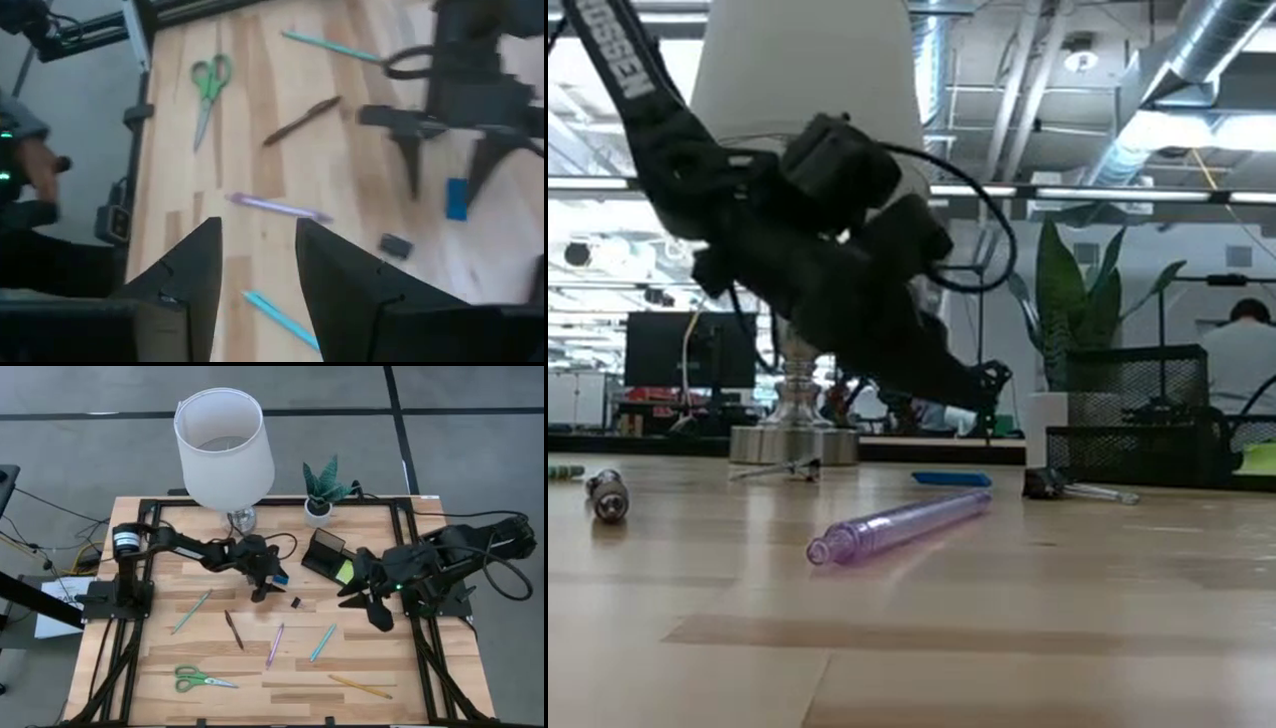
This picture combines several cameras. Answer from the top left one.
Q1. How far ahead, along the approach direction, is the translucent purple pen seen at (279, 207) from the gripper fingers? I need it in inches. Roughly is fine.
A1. 13

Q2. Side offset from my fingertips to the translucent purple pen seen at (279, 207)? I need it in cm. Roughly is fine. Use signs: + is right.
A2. 6

